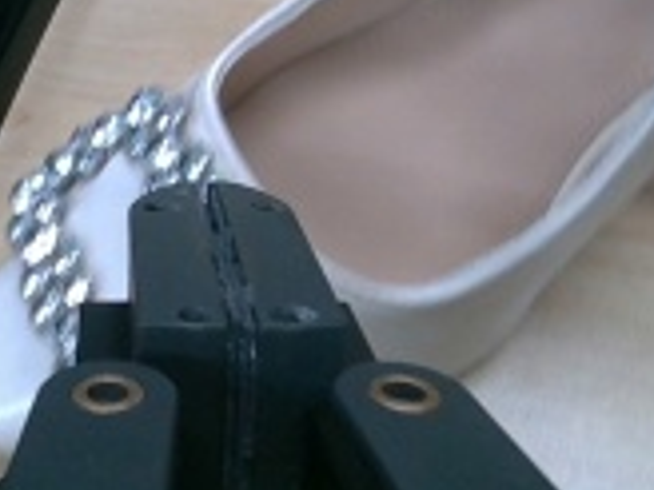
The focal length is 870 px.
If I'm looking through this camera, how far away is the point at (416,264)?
That's 0.164 m.
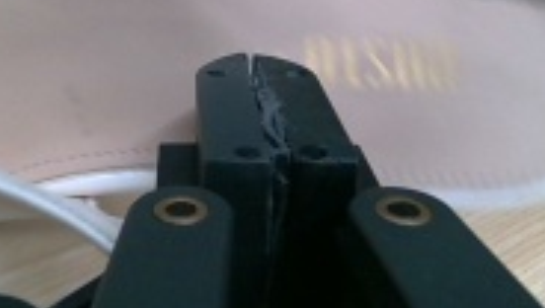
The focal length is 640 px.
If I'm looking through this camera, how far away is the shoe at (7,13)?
That's 0.146 m.
